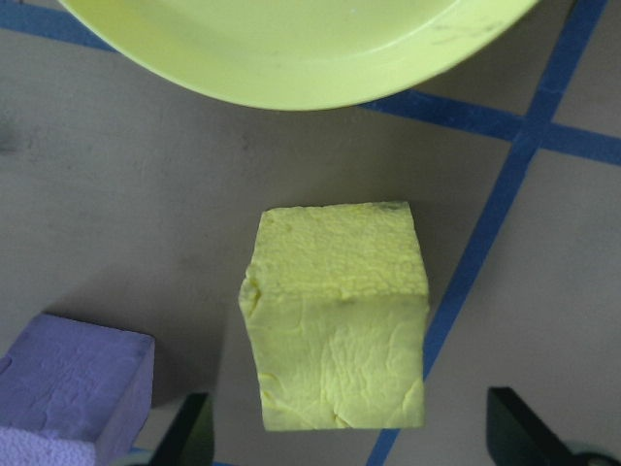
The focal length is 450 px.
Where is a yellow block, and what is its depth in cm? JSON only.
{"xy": [335, 315], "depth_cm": 13.6}
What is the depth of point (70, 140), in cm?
17.5
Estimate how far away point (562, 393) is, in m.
0.230
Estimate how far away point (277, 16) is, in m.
0.146
